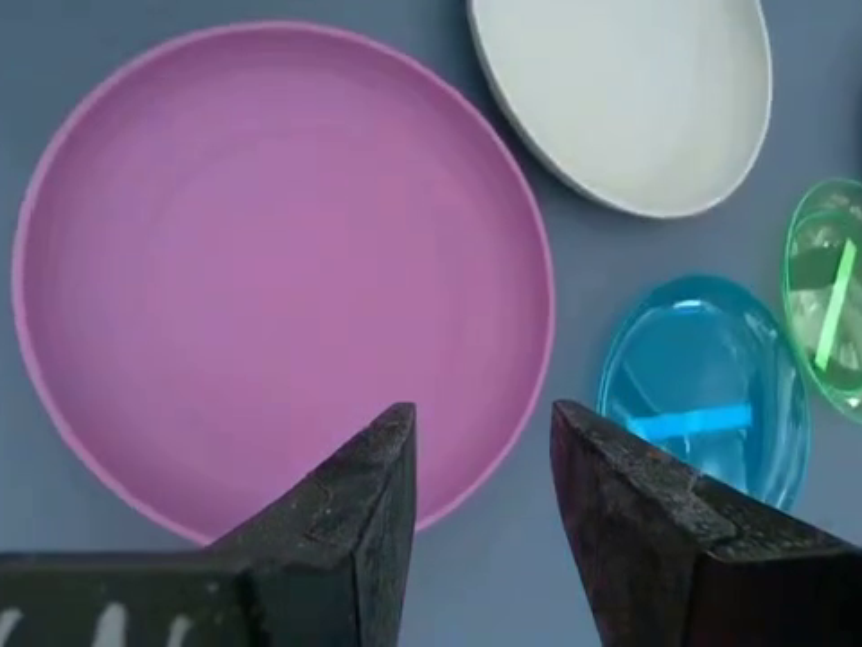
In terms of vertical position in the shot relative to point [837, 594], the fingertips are further up.
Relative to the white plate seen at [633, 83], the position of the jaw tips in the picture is lower.
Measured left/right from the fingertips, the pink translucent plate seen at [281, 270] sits 69 mm left.
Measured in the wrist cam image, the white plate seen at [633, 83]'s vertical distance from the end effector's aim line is 73 mm up.
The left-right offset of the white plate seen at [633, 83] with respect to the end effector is 89 mm right.
